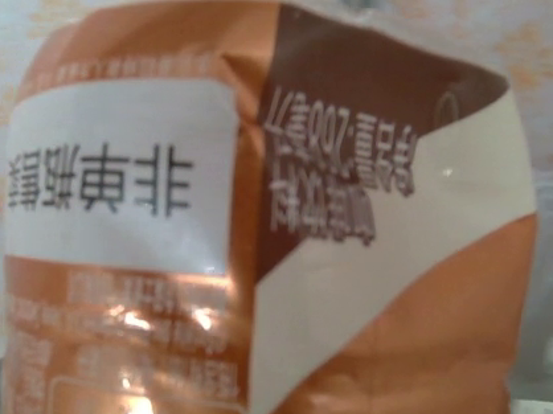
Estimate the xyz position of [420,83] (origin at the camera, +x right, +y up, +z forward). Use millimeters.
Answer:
(17, 14, 63)

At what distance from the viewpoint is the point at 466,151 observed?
0.212 feet

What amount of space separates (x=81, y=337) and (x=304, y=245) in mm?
24

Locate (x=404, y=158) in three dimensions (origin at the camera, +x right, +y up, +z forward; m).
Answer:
(0.014, 0.005, 0.060)

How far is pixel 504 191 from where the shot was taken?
2.59 inches

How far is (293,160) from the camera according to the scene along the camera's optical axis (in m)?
0.054

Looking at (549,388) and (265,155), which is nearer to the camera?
(265,155)

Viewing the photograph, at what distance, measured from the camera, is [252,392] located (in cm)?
4.9

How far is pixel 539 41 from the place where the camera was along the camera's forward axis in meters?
0.372

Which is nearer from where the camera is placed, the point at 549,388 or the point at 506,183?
the point at 506,183

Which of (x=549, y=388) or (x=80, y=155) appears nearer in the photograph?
(x=80, y=155)

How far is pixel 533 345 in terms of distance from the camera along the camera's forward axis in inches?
13.90

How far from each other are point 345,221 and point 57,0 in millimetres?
468

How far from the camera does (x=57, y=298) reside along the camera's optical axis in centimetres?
5.1

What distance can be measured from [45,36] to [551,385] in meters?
0.466

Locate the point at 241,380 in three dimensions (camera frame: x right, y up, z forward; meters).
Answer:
(-0.003, -0.017, 0.049)

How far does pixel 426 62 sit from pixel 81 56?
0.040 m

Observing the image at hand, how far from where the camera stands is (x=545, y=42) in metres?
0.368

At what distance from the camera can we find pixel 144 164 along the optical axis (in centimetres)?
5.1

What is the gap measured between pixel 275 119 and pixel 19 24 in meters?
0.469

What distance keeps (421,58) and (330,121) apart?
0.053 feet
